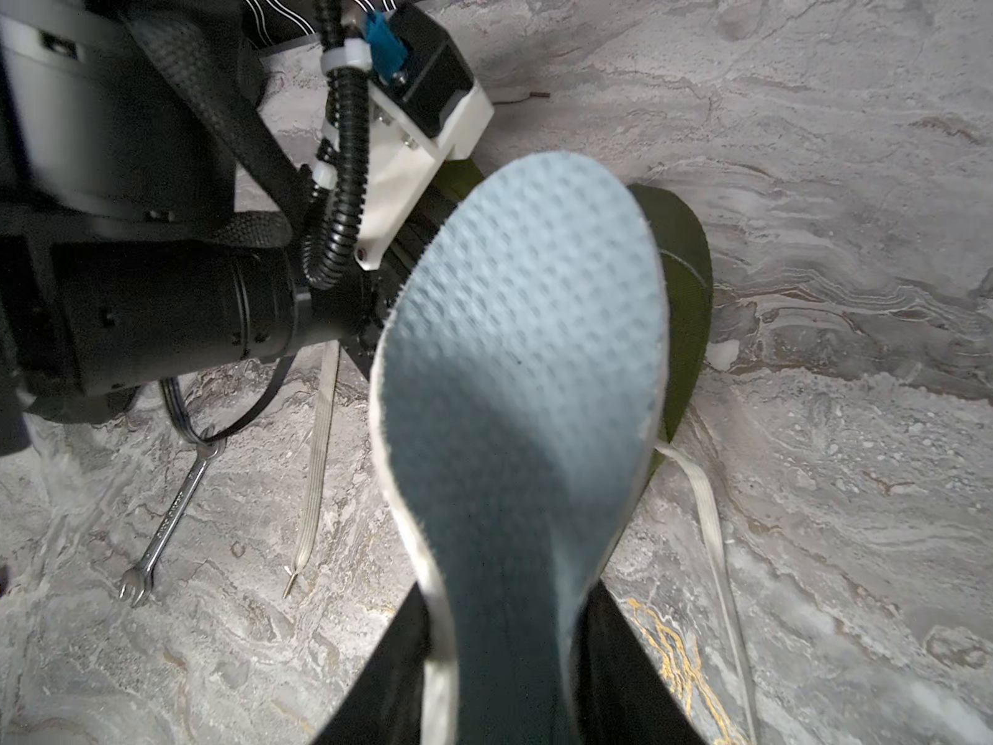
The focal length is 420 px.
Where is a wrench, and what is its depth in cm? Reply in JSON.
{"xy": [138, 578], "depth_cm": 33.8}
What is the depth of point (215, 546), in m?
0.329
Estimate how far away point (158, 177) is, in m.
0.140
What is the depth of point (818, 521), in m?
0.216
